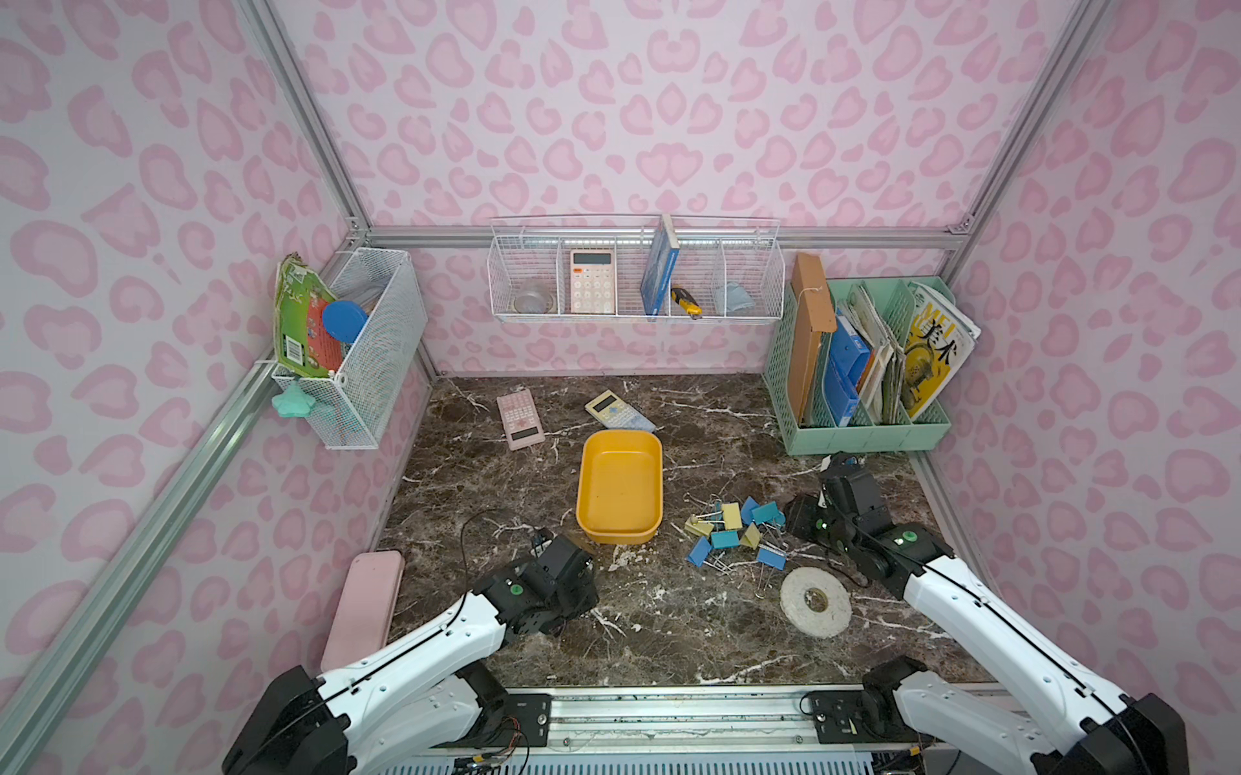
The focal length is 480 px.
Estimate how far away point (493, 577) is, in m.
0.602
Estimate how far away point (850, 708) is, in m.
0.748
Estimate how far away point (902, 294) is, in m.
1.028
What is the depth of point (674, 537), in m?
0.950
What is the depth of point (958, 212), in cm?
95.6
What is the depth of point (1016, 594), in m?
0.886
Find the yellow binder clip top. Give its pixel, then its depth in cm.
(732, 514), 94.6 cm
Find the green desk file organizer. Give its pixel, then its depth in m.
(854, 365), 0.975 m
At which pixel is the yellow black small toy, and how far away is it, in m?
(680, 295), 0.980 m
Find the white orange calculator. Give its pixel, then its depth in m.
(592, 285), 0.963 m
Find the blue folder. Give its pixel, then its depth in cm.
(848, 356), 98.4 cm
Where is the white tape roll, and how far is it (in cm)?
(827, 623), 83.4 cm
